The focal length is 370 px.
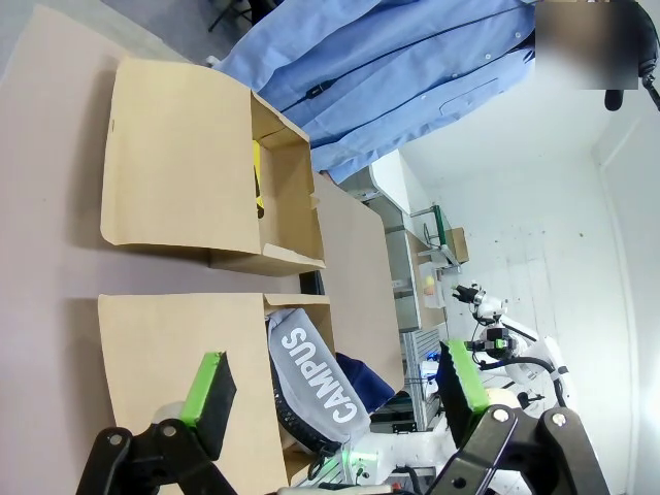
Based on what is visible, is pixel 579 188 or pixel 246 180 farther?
pixel 579 188

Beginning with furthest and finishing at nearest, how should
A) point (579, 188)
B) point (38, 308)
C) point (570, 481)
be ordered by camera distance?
point (579, 188), point (38, 308), point (570, 481)

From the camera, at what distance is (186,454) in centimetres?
8.2

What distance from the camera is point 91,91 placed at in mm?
333

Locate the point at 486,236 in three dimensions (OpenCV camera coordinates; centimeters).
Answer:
(165.3, -17.3, 372.0)

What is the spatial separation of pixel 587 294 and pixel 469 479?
4114 millimetres

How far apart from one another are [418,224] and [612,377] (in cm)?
287.4

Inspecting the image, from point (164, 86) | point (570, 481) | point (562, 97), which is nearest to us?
point (570, 481)

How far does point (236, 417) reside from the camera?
0.356 metres

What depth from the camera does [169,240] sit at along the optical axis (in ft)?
1.140

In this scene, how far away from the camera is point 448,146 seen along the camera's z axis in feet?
10.618

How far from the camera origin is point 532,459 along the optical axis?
8.7 centimetres

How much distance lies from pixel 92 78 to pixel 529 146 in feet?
12.531

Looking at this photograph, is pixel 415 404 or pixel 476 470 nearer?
pixel 476 470

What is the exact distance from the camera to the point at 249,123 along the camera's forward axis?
464 millimetres

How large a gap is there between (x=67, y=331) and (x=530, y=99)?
3290 millimetres

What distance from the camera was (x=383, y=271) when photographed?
1.161m

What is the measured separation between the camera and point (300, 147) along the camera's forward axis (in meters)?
0.642

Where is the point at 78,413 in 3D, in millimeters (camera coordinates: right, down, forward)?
(-228, 145, 263)

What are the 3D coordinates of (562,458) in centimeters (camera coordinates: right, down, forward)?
(6.0, 5.3, 7.3)

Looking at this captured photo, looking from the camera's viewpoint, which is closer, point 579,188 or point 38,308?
point 38,308

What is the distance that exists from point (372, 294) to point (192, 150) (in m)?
0.737

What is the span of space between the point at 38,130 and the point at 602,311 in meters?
4.271
